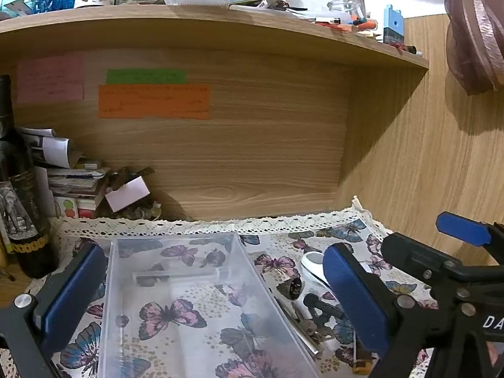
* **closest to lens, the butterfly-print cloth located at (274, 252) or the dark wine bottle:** The dark wine bottle.
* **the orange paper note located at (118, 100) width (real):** 5.8 centimetres.
